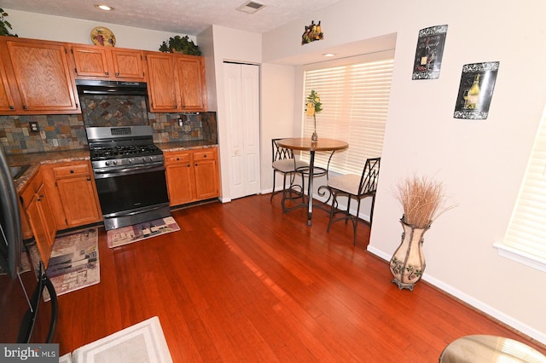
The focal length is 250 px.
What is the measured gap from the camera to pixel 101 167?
2957mm

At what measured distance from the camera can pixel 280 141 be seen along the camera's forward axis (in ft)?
11.8

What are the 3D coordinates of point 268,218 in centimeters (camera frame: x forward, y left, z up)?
(353, 7, -52)

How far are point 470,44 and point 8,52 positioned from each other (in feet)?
14.0

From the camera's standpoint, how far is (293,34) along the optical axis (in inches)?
124

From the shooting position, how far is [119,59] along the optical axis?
315 centimetres

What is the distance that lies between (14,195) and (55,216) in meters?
2.68

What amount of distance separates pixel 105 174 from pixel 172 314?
1.98 metres

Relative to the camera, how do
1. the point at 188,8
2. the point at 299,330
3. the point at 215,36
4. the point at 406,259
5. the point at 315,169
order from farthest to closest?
the point at 315,169 → the point at 215,36 → the point at 188,8 → the point at 406,259 → the point at 299,330

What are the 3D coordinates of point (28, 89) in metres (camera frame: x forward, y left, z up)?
(2.80, 2.73, 1.02)

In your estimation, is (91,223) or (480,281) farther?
(91,223)

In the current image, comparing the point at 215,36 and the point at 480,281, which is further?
the point at 215,36

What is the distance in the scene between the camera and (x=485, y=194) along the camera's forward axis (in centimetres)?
182

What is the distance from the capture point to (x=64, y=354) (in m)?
1.58

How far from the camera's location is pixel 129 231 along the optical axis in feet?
10.3

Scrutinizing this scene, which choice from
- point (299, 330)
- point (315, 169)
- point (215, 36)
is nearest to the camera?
point (299, 330)

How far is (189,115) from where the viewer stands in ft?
13.4

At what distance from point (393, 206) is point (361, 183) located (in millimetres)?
438

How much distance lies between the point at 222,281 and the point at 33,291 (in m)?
1.29

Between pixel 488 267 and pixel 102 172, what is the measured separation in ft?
12.6

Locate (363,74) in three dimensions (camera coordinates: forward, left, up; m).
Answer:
(3.16, -1.14, 1.35)

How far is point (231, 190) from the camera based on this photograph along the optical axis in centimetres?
411

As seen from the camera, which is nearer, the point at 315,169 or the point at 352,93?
the point at 352,93
